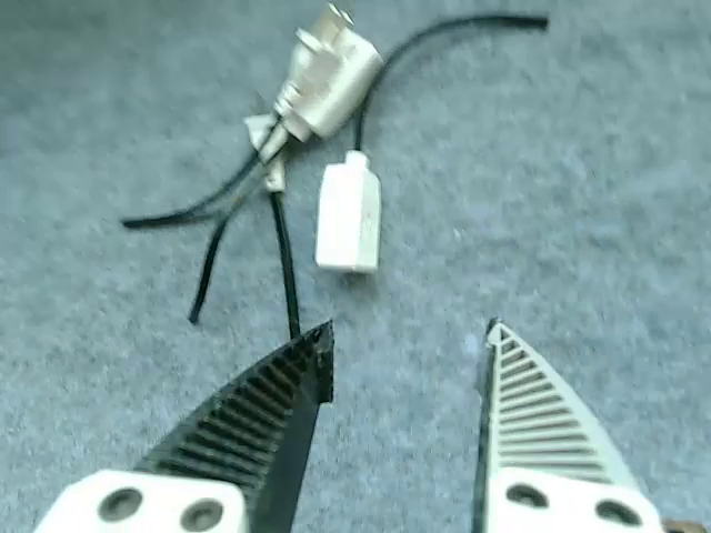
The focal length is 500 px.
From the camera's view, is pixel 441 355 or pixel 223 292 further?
pixel 223 292

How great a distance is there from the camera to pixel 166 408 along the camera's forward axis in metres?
0.266

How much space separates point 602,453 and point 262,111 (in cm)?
21.4

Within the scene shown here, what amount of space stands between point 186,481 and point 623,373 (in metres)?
0.191

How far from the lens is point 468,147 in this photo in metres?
0.221

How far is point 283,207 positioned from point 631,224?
0.153 metres

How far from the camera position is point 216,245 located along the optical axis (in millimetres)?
254

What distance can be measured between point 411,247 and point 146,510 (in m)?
0.173

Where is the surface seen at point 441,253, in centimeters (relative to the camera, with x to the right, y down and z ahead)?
(3.9, -0.6, 22.5)

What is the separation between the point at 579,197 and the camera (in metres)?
0.210

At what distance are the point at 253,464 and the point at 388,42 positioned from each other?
0.667 ft

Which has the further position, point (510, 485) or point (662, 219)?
point (662, 219)

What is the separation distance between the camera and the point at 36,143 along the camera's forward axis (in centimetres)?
28.7

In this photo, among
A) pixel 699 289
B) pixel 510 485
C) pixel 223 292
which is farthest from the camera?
pixel 223 292

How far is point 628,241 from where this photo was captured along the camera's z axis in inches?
8.09

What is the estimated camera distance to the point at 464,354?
22.4 centimetres

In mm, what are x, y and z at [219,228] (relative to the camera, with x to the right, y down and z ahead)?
(-68, -19, 253)

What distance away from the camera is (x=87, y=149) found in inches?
10.88

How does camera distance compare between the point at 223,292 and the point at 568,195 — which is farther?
the point at 223,292

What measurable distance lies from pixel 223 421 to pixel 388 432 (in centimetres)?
15.6

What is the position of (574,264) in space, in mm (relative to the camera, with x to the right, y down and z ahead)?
(92, -1, 211)

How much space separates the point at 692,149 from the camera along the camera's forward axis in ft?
0.653

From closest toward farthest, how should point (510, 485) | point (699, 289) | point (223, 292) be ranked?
point (510, 485)
point (699, 289)
point (223, 292)
